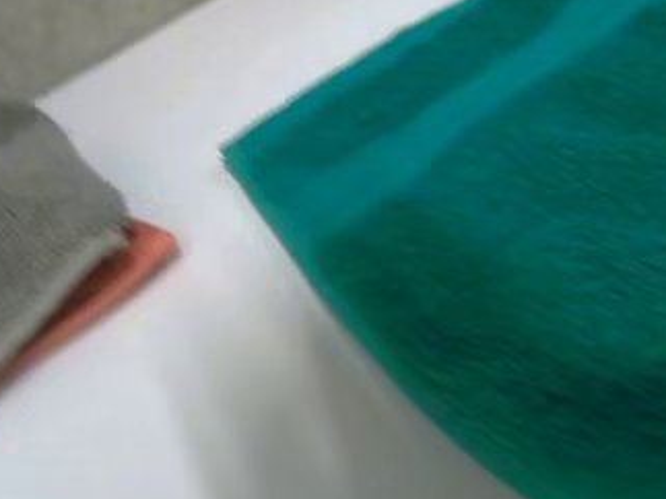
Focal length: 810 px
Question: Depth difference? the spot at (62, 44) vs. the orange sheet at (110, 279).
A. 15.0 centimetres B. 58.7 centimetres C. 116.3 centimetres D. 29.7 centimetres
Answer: D.

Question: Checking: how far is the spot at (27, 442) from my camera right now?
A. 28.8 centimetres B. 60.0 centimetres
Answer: A.

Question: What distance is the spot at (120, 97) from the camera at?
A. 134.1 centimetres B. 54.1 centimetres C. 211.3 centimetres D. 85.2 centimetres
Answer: B.

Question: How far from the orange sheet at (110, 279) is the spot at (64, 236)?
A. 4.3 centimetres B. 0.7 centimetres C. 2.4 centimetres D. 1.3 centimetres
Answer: C.

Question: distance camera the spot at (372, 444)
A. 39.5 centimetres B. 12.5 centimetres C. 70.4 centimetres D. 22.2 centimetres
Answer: D.

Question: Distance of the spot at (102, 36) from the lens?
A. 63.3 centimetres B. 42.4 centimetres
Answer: A.

